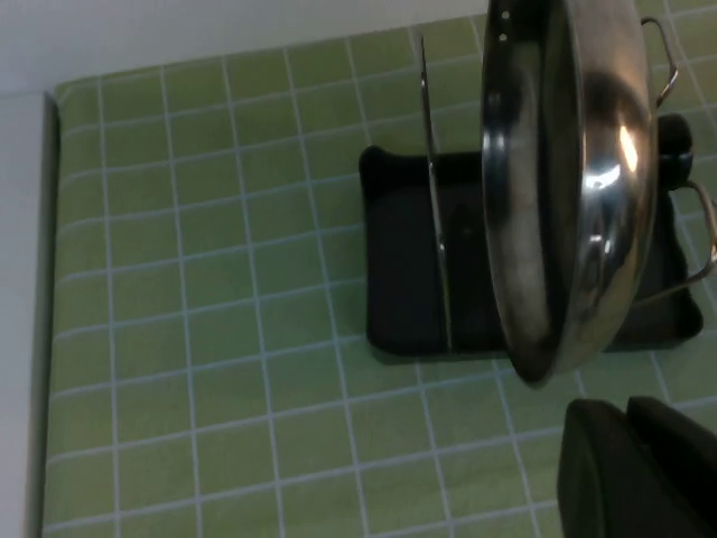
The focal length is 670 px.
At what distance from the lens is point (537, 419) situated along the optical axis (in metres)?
0.430

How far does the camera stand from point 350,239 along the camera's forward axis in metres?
0.495

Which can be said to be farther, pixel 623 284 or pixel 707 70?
pixel 707 70

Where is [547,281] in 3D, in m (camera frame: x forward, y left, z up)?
(0.390, -0.111, -0.002)

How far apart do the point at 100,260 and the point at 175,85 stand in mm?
166

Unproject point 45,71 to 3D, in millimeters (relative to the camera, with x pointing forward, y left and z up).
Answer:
(560, 253, 170)

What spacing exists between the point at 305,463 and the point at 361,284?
0.422 ft

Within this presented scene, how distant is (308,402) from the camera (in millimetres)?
445

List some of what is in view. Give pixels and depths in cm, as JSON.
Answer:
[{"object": "rack", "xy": [402, 269], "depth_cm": 48.2}, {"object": "lid", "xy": [584, 191], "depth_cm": 24.7}]

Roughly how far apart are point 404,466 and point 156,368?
18.0 cm

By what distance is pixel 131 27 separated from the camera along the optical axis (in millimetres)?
526

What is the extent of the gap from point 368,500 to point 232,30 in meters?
0.372

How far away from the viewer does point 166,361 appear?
0.464m

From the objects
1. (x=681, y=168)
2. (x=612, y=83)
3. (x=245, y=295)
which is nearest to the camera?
(x=612, y=83)

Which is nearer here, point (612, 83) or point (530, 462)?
point (612, 83)

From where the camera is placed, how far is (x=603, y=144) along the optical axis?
24.2 centimetres

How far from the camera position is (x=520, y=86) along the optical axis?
0.406 m

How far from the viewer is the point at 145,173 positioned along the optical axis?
1.746 feet
